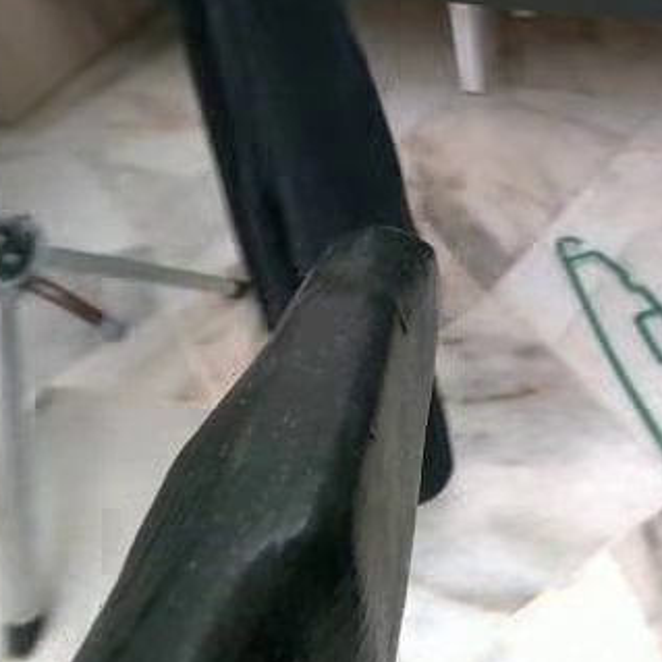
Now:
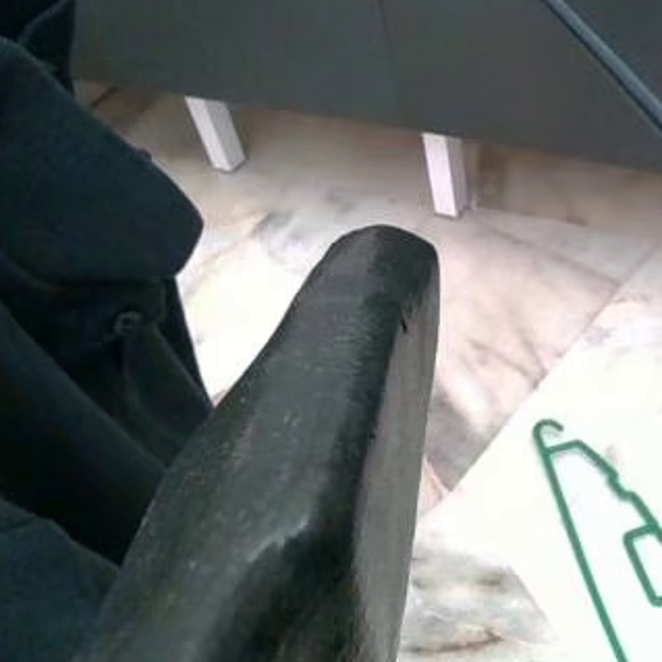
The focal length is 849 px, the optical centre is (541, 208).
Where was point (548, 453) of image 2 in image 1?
[570, 261]
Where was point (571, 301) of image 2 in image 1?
[585, 153]
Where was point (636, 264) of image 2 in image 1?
[640, 123]
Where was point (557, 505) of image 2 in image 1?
[578, 297]
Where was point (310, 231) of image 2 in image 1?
hidden
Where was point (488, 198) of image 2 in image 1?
[508, 77]
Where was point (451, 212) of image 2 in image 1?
[476, 89]
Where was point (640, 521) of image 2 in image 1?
[648, 306]
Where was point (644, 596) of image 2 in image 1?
[653, 357]
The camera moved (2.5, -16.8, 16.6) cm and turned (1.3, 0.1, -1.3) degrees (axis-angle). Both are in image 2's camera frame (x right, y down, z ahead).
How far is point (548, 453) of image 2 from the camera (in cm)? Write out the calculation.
Same point in image 1: (570, 261)
Lens distortion: small
With the camera's turn undone = (570, 261) rotated by (-1.3, -0.1, 1.3) degrees = (567, 281)
Parallax in y = 281 - 453 = -172 px
Pixels from centre = 281 - 208 = 73 px
Depth = (focal length * move down - pixels from centre * move ahead) / parallax = (849 * (-16.8) - 73 * 16.6) / (-172) = (-14263.2 - 1211.8) / (-172) = -15475 / (-172) = 90.0 cm
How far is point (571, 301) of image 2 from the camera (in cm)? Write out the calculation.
Same point in image 1: (585, 153)
Lens distortion: small
With the camera's turn undone = (585, 153) rotated by (-1.3, -0.1, 1.3) degrees = (584, 173)
Parallax in y = 173 - 301 = -128 px
Pixels from centre = 173 - 208 = -35 px
Depth = (focal length * move down - pixels from centre * move ahead) / parallax = (849 * (-16.8) - (-35) * 16.6) / (-128) = (-14263.2 - (-581)) / (-128) = -13682.2 / (-128) = 106.9 cm
